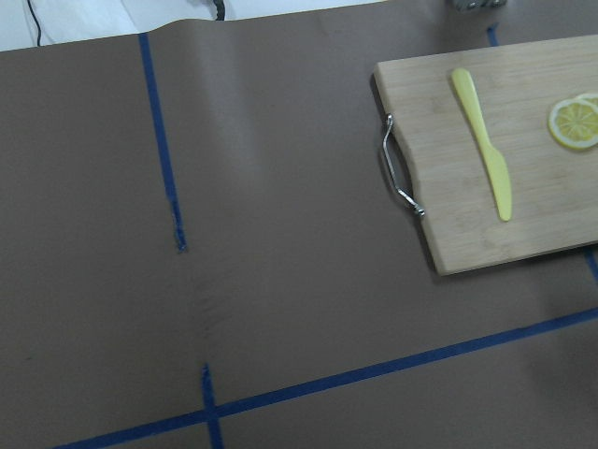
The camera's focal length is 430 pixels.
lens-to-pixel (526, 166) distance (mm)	451
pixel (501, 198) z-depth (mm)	437
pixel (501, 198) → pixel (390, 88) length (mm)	163
